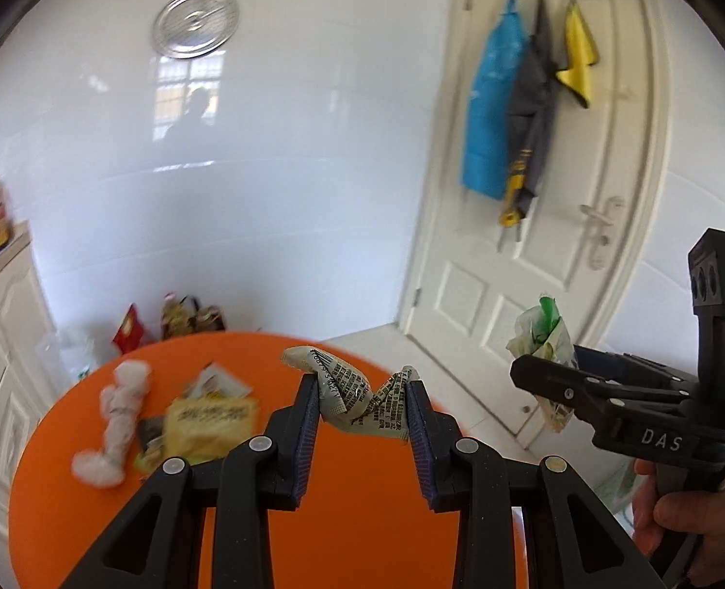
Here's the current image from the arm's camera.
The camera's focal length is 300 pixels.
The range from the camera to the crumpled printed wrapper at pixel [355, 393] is 5 inches.
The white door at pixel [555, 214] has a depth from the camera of 36 inches.
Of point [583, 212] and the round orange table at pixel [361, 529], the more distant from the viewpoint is point [583, 212].
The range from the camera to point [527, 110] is 32 inches.
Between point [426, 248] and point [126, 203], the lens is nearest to point [126, 203].
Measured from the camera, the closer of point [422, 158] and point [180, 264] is point [180, 264].
